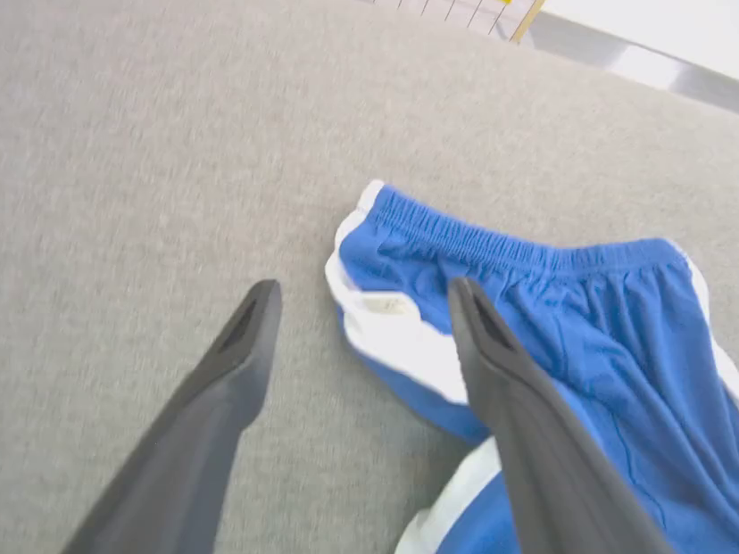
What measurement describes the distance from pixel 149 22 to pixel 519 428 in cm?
31.6

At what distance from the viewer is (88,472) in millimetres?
166

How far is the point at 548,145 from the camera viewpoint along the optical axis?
327 mm

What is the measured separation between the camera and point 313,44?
0.988ft

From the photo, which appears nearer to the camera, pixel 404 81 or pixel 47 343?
pixel 47 343

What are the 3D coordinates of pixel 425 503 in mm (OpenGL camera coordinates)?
(25, -103, -203)

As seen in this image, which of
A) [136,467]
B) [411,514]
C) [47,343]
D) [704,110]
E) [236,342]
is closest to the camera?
[136,467]

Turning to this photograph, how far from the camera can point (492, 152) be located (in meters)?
0.30

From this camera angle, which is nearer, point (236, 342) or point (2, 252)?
point (236, 342)

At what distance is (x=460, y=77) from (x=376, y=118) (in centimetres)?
9.9

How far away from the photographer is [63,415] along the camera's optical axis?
169 millimetres

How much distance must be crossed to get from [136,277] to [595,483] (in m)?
0.20

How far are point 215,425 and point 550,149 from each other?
1.053 feet

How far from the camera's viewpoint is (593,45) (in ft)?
3.62

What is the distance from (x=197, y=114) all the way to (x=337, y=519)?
0.728 ft

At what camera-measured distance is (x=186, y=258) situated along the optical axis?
20.7cm

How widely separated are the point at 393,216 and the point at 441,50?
0.670 ft

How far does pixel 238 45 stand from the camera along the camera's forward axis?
27.9 cm

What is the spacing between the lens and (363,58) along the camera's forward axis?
0.31 meters

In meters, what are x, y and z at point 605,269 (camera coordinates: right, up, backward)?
(0.132, 0.004, -0.250)

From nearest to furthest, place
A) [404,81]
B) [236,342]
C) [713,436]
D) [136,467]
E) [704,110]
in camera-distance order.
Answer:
[136,467] → [236,342] → [713,436] → [404,81] → [704,110]

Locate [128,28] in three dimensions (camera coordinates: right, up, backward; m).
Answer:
(-0.152, 0.156, -0.258)
